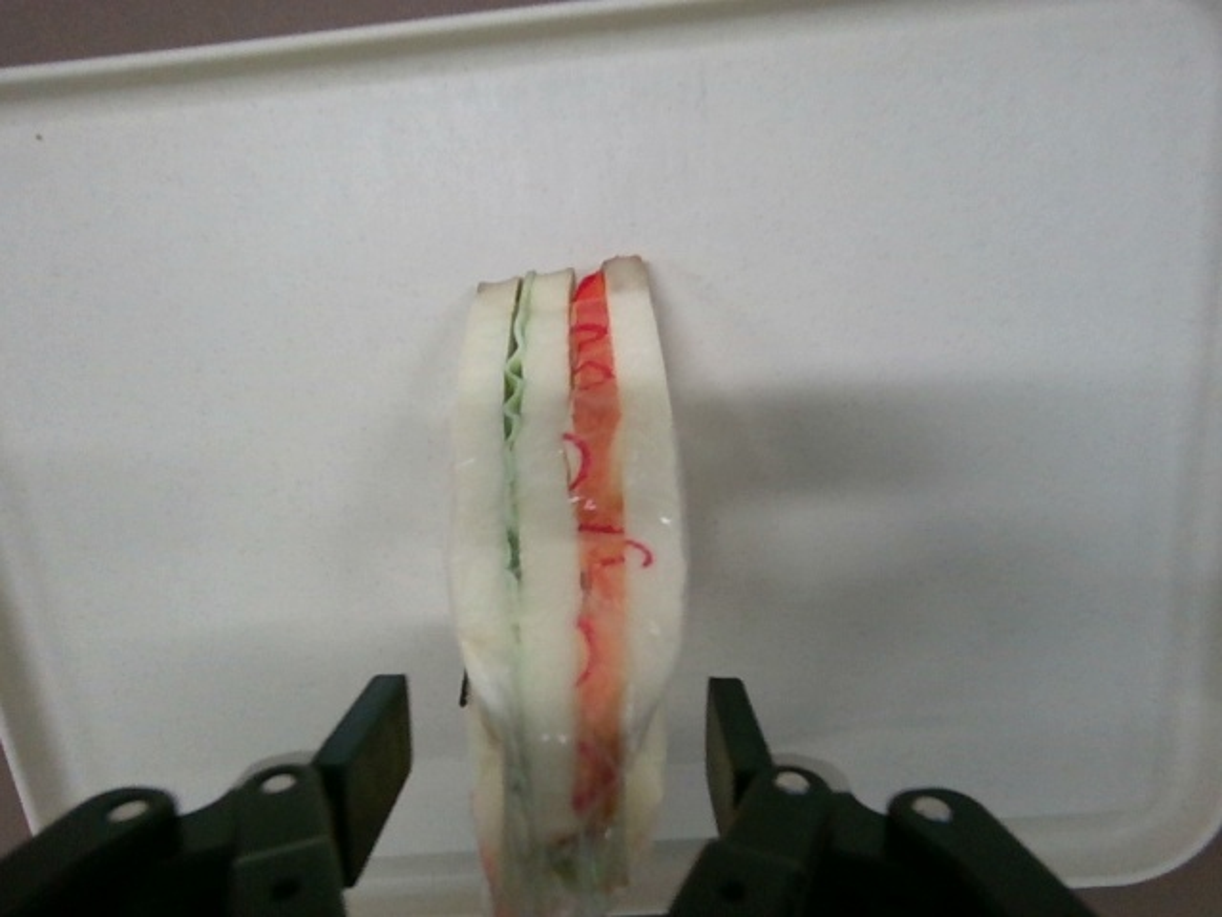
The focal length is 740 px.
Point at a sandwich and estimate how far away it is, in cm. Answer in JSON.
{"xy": [564, 575], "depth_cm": 14.6}
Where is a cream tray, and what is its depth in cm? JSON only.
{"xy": [953, 287], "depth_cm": 20.2}
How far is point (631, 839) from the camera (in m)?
0.141
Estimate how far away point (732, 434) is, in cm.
21.3
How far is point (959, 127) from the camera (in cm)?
19.3
